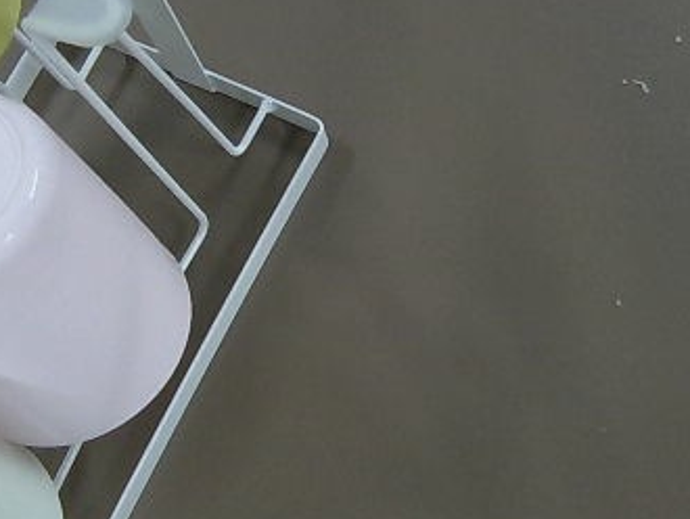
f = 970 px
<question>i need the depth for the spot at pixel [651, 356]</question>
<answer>~35.7 centimetres</answer>
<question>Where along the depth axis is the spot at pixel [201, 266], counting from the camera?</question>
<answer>~38.8 centimetres</answer>
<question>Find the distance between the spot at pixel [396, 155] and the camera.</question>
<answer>~39.4 centimetres</answer>
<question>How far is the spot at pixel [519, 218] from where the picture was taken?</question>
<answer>~38.0 centimetres</answer>
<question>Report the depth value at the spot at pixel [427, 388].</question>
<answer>~36.3 centimetres</answer>
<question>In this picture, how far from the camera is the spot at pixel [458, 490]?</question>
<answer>~35.0 centimetres</answer>
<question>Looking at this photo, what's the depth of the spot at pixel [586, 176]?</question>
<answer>~38.2 centimetres</answer>
